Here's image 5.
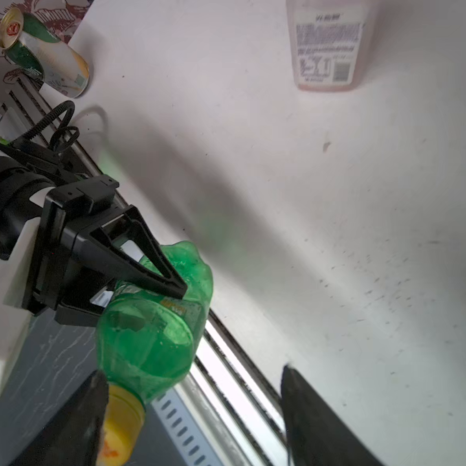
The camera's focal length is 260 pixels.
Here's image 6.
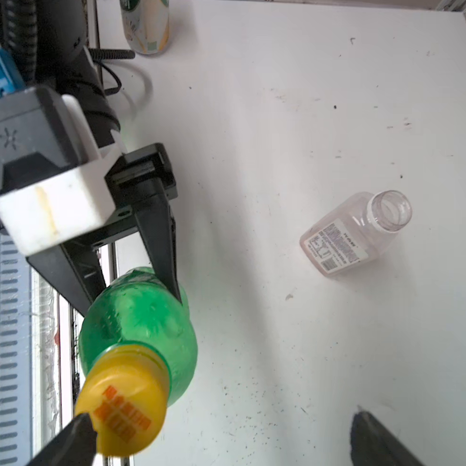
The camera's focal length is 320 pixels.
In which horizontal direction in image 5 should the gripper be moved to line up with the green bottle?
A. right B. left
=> B. left
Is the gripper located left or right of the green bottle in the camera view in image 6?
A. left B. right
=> B. right
